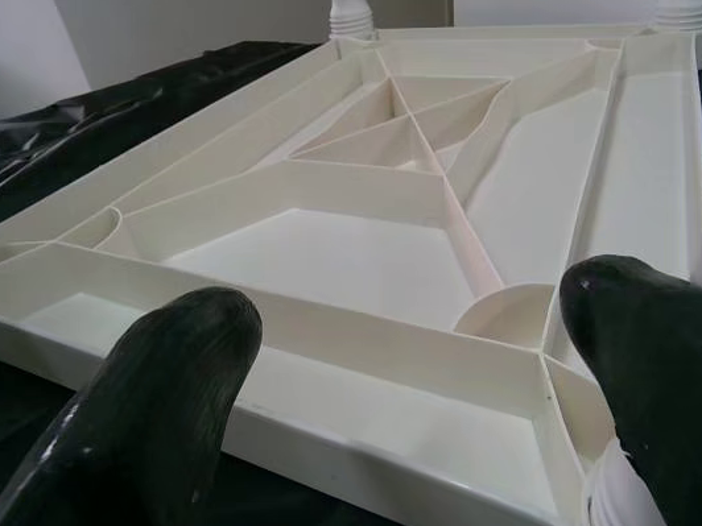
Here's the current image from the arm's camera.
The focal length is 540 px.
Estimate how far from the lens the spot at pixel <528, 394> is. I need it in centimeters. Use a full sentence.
Seen from the camera, the spot at pixel <528, 394> lies at a depth of 14.4 cm.
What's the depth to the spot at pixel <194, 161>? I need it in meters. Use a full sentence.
Relative to the camera, the spot at pixel <194, 161> sits at a depth of 0.304 m.
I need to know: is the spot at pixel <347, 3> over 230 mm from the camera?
Yep.
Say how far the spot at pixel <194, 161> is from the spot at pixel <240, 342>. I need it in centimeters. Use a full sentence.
The distance separating the spot at pixel <194, 161> and the spot at pixel <240, 342> is roughly 23.4 cm.
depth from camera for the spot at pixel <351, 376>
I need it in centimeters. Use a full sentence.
From the viewpoint of this photo, the spot at pixel <351, 376> is 17.2 cm away.
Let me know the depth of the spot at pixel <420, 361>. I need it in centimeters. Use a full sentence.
In this image, the depth of the spot at pixel <420, 361> is roughly 15.9 cm.
